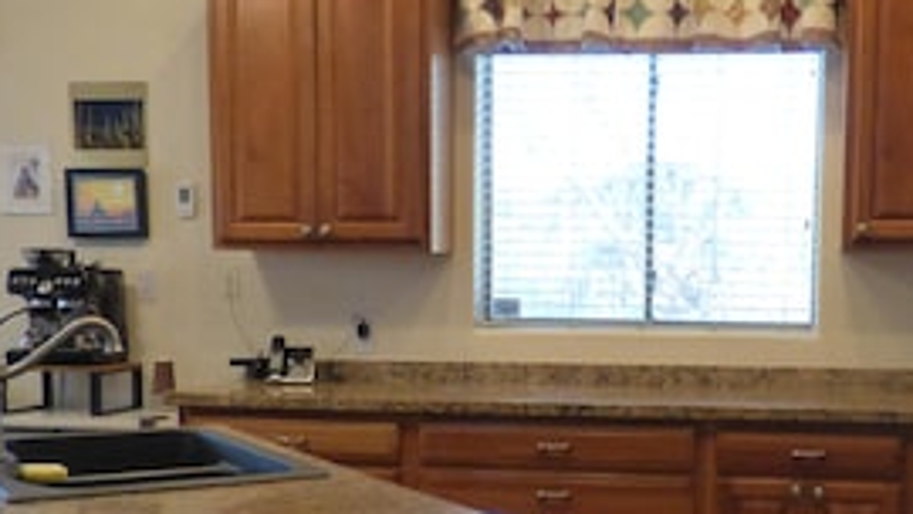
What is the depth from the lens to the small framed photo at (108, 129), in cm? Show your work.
Opposite edges: (108, 82), (108, 164)
Real size across the view ≈ 29.8 cm
Size in the image = 164 − 82 = 82 px
Focal length ≈ 1250 px
Depth = focal length × real size / size in the image = 1250 × 29.8 / 82 = 454.3 cm
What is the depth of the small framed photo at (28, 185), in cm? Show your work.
Opposite edges: (25, 146), (25, 215)
Real size across the view ≈ 25.2 cm
Size in the image = 215 − 146 = 69 px
Depth = focal length × real size / size in the image = 1250 × 25.2 / 69 = 456.5 cm
